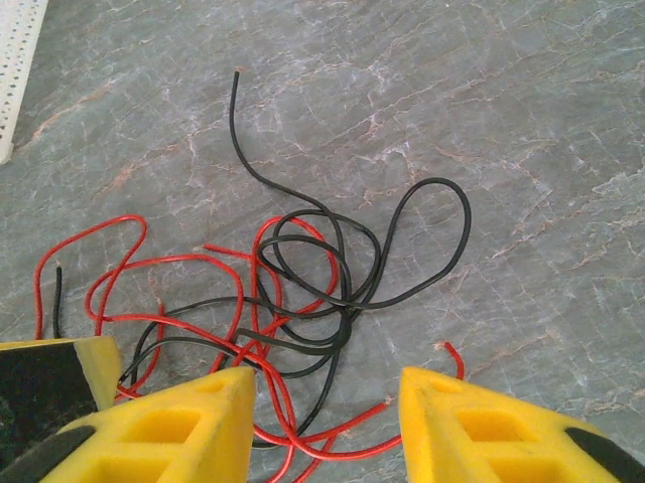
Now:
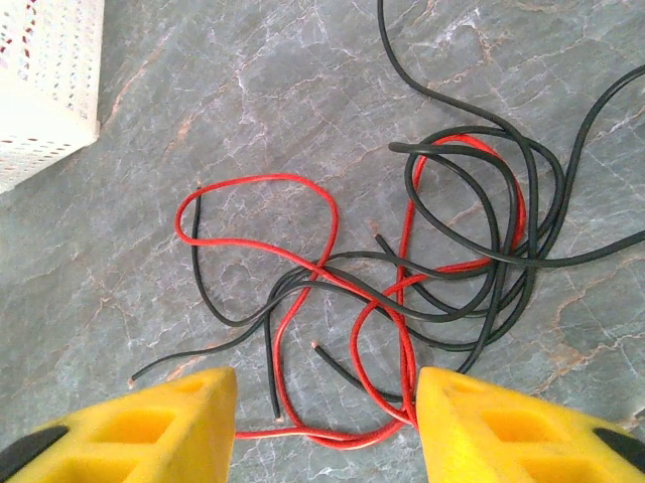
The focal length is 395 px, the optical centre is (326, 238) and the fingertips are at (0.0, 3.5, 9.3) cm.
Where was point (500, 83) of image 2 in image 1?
[420, 204]
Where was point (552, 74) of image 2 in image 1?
[457, 207]
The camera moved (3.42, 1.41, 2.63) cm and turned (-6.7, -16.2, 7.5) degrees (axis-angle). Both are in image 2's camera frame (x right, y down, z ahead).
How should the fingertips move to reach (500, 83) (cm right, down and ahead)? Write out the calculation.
In image 1: (420, 204)
Lens distortion: small
With the camera's turn undone = (420, 204) rotated by (6.7, 16.2, -7.5) degrees = (544, 128)
Disparity in y = 128 - 83 = 45 px
Pixels from centre = 128 - 238 = -110 px
Depth = (focal length * move down - pixels from centre * move ahead) / disparity = (395 * 1.41 - (-110) * 2.63) / 45 = (556.95 - (-289.3)) / 45 = 846.25 / 45 = 18.8 cm
Right of the camera ~ 8.4 cm
Down from the camera ~ -7.5 cm
Offset = (right, down, depth) - fingertips = (8.4, -7.5, 18.8) - (0.0, 3.5, 9.3) = (8.4, -11.0, 9.5) cm
Would closing now pinch that exact spot? no
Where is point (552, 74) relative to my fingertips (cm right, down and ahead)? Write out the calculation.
In image 1: (457, 207)
Lens distortion: small
With the camera's turn undone = (457, 207) rotated by (6.7, 16.2, -7.5) degrees = (592, 123)
Disparity in y = 123 - 74 = 49 px
Pixels from centre = 123 - 238 = -115 px
Depth = (focal length * move down - pixels from centre * move ahead) / disparity = (395 * 1.41 - (-115) * 2.63) / 49 = (556.95 - (-302.45)) / 49 = 859.4 / 49 = 17.5 cm
Right of the camera = (x - centre x) * depth / focal length = (552 - 326) * 17.5 / 395 = 10.0 cm
Down from the camera = (y - centre y) * depth / focal length = (74 - 238) * 17.5 / 395 = -7.3 cm
Offset = (right, down, depth) - fingertips = (10.0, -7.3, 17.5) - (0.0, 3.5, 9.3) = (10.0, -10.8, 8.2) cm
Would closing now pinch that exact spot? no
